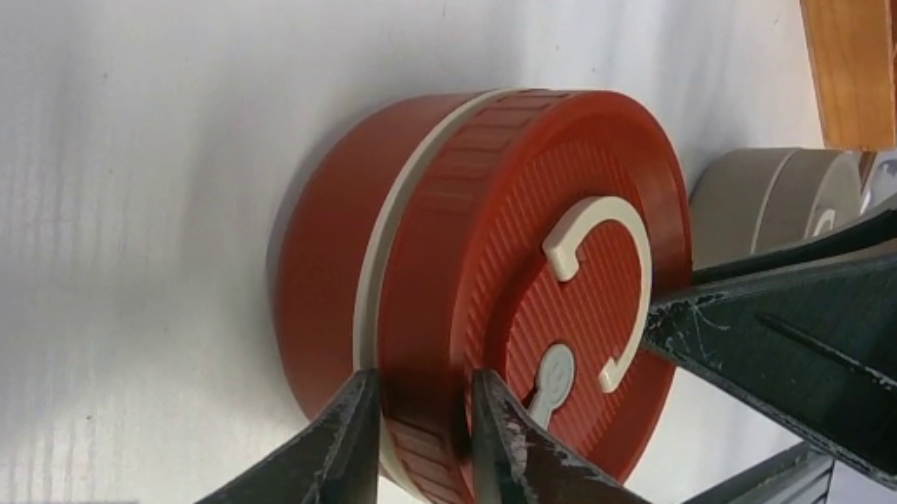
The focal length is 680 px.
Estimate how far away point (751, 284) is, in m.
0.192
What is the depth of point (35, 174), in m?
0.132
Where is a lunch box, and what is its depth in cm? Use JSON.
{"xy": [478, 233], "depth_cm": 13.4}
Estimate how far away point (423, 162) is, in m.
0.150
